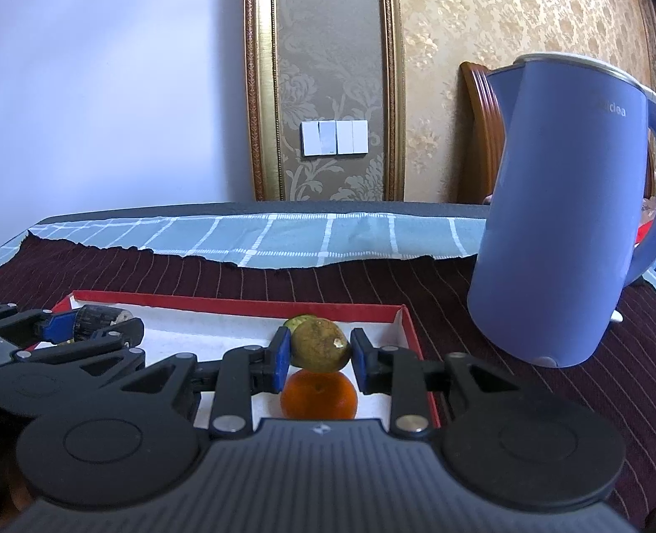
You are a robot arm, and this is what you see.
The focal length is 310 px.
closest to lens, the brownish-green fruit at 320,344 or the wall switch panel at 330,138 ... the brownish-green fruit
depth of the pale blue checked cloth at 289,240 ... 41 centimeters
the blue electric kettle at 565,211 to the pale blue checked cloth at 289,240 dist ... 33 centimeters
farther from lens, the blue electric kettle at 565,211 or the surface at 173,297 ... the surface at 173,297
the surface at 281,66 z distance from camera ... 65 centimeters
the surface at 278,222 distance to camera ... 46 centimeters
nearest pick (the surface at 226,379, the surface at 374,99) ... the surface at 226,379
